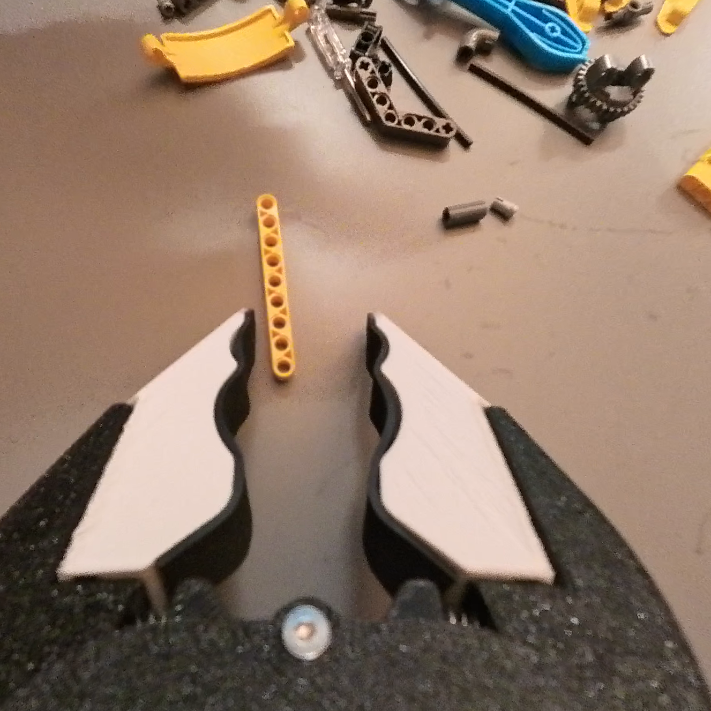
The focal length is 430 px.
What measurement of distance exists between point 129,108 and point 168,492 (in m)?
0.173

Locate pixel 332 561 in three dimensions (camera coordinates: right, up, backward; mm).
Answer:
(-9, -67, -140)

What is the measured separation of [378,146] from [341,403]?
11.2 cm

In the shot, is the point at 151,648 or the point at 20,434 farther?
the point at 20,434

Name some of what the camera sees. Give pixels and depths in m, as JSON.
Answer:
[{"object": "tabletop", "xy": [191, 188], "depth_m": 0.167}]

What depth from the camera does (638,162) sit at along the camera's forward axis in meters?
0.207

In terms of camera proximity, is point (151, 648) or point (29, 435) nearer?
point (151, 648)

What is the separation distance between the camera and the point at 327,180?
17.9 cm

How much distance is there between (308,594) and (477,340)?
0.108 m

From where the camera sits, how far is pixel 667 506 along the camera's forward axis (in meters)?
0.165

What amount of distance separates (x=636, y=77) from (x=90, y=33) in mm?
233

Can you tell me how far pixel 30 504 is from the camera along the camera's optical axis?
0.217 ft

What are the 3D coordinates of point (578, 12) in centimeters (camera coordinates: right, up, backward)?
(10.3, 16.1, -21.5)

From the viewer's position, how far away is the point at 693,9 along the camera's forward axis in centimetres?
24.0

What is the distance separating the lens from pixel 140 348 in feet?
0.483

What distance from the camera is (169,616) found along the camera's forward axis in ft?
0.203

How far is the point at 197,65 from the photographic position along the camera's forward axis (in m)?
0.176
